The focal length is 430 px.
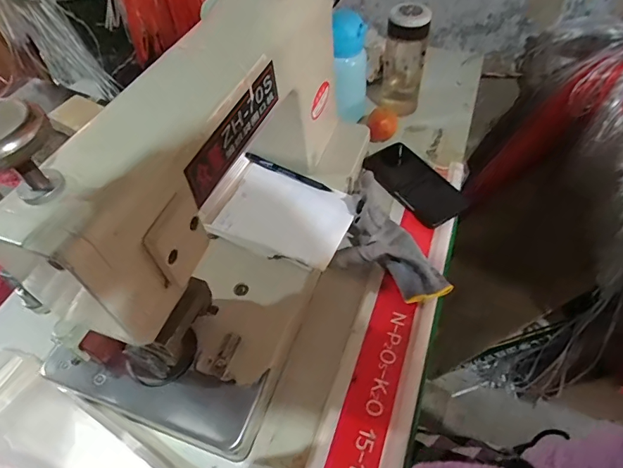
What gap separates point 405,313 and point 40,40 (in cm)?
142.5

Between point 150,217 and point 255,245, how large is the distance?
241 millimetres

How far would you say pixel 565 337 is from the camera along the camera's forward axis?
0.946 m

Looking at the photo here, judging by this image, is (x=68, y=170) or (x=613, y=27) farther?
(x=613, y=27)

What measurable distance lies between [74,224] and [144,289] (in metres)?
0.080

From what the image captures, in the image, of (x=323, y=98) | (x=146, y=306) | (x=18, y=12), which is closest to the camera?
(x=146, y=306)

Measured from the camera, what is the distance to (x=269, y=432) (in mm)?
459

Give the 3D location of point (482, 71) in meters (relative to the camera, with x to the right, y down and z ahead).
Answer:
(0.404, -0.383, 1.012)

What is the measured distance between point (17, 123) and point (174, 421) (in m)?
0.304

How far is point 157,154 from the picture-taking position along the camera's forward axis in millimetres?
295

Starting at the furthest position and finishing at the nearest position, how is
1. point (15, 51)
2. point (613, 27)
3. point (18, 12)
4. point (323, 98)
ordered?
point (15, 51) > point (18, 12) > point (613, 27) > point (323, 98)

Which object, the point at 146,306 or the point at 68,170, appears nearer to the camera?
the point at 68,170

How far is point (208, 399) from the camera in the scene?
1.402 feet

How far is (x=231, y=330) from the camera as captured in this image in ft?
1.555

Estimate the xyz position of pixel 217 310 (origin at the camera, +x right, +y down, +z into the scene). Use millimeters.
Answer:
(-102, 83, 463)

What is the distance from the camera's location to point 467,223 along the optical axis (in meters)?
1.225

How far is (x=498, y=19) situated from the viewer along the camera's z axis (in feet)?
3.120

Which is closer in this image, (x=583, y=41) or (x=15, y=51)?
(x=583, y=41)

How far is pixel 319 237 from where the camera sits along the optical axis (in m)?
0.574

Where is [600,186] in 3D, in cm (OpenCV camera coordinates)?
(53.7, -8.8, 79.5)

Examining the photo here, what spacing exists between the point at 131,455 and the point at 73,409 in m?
0.094

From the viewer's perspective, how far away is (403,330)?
516 mm

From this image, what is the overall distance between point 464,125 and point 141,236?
646 millimetres
